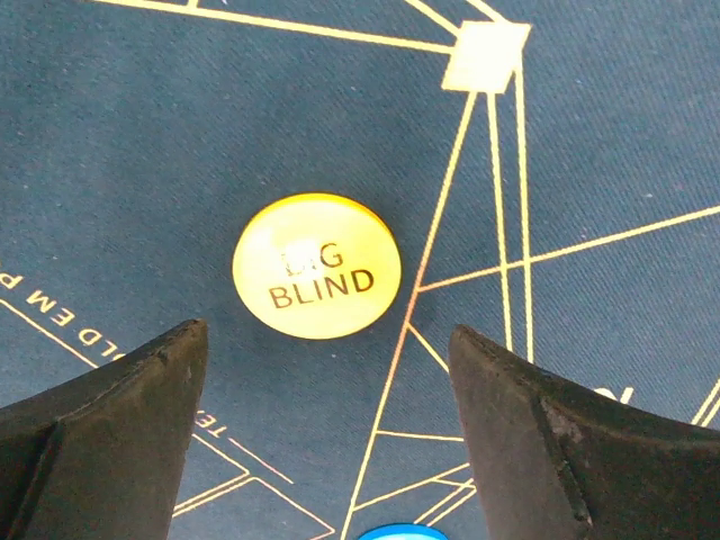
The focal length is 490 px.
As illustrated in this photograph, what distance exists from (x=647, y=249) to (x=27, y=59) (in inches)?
7.08

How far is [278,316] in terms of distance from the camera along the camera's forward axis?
0.16m

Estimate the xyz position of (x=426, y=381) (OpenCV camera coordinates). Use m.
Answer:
(0.025, 0.042, 0.183)

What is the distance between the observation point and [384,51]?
0.12 metres

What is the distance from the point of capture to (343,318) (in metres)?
0.16

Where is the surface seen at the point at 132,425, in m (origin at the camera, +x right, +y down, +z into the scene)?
(-0.044, 0.030, 0.092)

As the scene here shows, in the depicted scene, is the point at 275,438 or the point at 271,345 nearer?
the point at 271,345

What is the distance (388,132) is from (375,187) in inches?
0.63

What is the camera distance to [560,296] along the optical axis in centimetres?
16.3

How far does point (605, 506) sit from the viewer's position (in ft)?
0.21

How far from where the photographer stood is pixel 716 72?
0.12 metres

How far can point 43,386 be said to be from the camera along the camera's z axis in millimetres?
176

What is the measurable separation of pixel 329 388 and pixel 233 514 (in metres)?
0.10

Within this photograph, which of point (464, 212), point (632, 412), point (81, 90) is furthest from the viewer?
point (464, 212)

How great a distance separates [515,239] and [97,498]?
12.5 centimetres

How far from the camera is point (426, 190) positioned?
0.14 meters

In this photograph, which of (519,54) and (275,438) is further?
(275,438)
